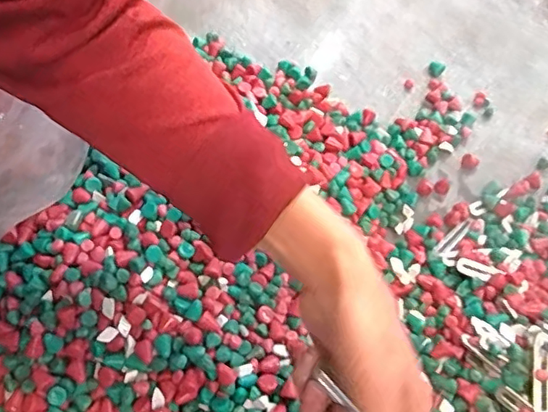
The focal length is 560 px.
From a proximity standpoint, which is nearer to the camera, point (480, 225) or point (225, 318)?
point (225, 318)

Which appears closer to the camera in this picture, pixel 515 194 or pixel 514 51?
pixel 515 194

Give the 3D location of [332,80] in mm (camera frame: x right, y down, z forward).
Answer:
(60, -130, 597)

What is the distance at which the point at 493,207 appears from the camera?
22.12 inches

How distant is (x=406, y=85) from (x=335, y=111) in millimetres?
92

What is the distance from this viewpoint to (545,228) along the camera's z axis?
54.7cm

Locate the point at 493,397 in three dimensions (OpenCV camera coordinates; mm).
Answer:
(165, 145, 433)

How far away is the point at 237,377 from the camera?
411 mm

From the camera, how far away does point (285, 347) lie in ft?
1.44

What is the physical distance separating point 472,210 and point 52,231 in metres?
0.39

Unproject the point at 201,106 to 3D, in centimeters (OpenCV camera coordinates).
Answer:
(-4.0, -5.4, 30.3)

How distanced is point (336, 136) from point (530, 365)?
260 mm

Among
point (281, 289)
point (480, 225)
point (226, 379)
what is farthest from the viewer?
point (480, 225)

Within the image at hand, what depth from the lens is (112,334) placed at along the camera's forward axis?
0.41 metres

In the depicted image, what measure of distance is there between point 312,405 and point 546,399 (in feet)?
0.68

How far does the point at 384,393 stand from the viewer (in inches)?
10.73

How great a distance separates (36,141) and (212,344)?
24.0 centimetres

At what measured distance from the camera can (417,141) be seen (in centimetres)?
58.1

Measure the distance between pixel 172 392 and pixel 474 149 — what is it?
389mm

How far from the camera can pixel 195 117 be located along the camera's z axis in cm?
30.2

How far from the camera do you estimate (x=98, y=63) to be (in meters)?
0.29

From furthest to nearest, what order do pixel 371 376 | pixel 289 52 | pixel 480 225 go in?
1. pixel 289 52
2. pixel 480 225
3. pixel 371 376

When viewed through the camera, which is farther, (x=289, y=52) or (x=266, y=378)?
(x=289, y=52)
